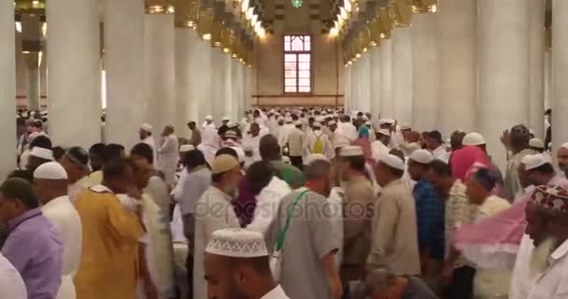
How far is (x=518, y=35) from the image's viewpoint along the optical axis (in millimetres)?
13898

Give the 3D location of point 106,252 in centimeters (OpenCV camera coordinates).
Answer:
(-112, 65, 660)

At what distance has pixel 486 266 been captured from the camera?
600cm

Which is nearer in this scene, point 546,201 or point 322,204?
point 546,201

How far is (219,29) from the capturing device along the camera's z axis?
32.1 meters

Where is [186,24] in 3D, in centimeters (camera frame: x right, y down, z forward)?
(-225, -288, 2425)

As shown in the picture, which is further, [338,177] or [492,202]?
[338,177]

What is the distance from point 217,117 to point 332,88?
2498 centimetres

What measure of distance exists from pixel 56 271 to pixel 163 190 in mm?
3259

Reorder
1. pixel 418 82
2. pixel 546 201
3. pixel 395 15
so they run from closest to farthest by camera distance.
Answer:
pixel 546 201, pixel 418 82, pixel 395 15

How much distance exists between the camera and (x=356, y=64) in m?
44.7

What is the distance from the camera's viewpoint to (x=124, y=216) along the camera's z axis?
6.51 meters

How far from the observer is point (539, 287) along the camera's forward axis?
4656 mm

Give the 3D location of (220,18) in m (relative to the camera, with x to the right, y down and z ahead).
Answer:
(-1.92, -4.00, 32.03)

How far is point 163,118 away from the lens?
2052 cm

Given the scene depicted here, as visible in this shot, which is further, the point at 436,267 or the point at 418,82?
the point at 418,82

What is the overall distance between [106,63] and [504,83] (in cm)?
621

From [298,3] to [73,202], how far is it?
161 ft

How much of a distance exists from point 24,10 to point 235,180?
26006 mm

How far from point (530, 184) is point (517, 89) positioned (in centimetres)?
640

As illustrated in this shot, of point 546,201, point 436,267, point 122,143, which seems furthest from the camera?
point 122,143

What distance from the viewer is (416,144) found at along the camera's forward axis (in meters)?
14.6

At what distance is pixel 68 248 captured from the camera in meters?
6.01
